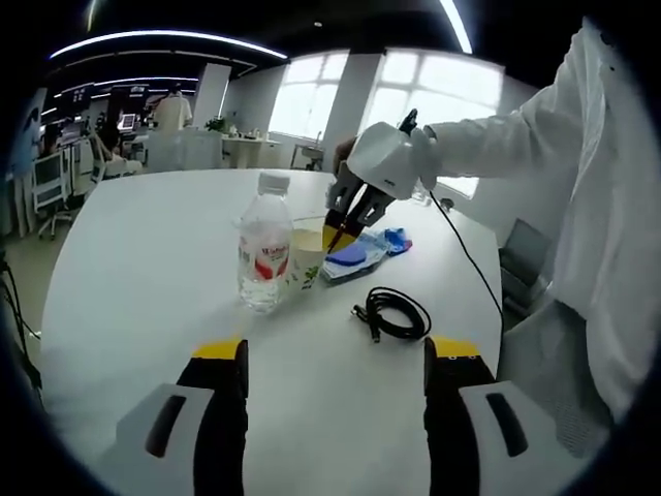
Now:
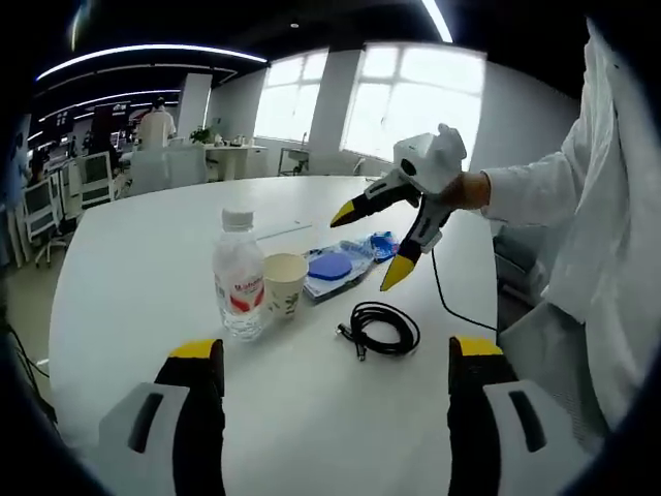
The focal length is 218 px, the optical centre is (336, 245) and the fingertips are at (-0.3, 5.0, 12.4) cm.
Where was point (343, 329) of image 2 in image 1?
[358, 310]
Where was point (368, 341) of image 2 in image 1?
[382, 324]
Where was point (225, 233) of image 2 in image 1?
[259, 196]
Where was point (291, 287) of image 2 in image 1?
[313, 258]
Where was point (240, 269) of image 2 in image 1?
[268, 234]
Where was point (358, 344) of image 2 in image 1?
[373, 326]
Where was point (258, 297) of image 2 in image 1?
[282, 266]
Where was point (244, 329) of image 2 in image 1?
[261, 300]
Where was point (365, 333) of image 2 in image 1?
[380, 315]
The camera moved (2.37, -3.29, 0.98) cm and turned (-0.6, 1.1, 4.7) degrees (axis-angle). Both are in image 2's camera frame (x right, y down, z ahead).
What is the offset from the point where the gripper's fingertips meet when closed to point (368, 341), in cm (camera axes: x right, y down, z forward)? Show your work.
Same point in image 1: (382, 324)
Lens distortion: too large to triangulate
Depth by eye ≈ 27.9 cm
Right of the camera ≈ 4.4 cm
Down from the camera ≈ 13.3 cm
From the fingertips = (right, down, depth) − fingertips = (4.4, 13.3, 27.9) − (-0.3, 5.0, 12.4) = (4.7, 8.3, 15.5) cm
Between the fingers? no
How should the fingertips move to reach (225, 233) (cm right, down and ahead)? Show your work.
Same point in image 1: (259, 196)
Lens distortion: small
Corrected for the turn = (259, 196) rotated by (0.6, -1.1, -4.7) degrees = (250, 200)
Disparity in y = 200 − 233 = -33 px
Pixels from centre = 200 − 245 = -45 px
Depth = (focal length × move down − pixels from centre × move ahead) / disparity = (218 × (-3.29) − (-45) × 0.98) / (-33) = (-717.22 − (-44.1)) / (-33) = -673.12 / (-33) = 20.4 cm
Right of the camera ≈ -11.4 cm
Down from the camera ≈ -1.3 cm
From the fingertips = (right, down, depth) − fingertips = (-11.4, -1.3, 20.4) − (-0.3, 5.0, 12.4) = (-11.1, -6.3, 8.0) cm
Between the fingers? no
